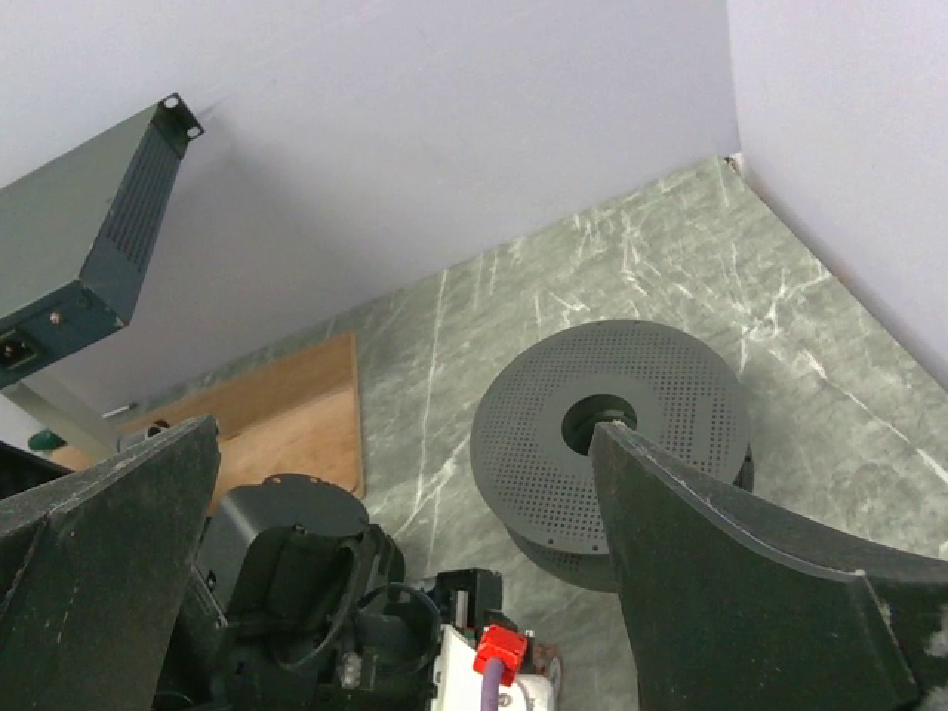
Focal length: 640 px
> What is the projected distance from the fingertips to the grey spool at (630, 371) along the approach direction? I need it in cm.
Estimated 22.2 cm.
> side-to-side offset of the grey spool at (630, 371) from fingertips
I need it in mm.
Approximately 159 mm to the right.
